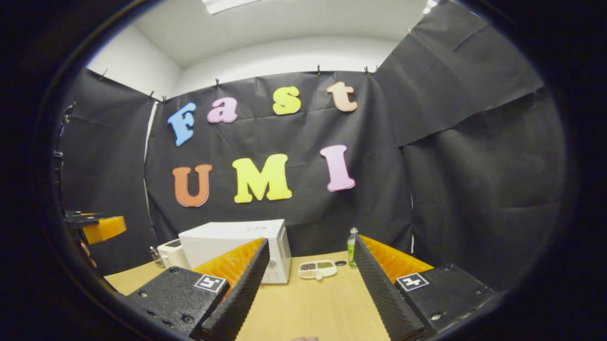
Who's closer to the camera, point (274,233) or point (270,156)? point (274,233)
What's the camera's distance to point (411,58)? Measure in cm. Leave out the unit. 65.0
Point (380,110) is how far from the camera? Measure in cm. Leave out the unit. 100.8
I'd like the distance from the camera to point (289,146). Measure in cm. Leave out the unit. 100.3
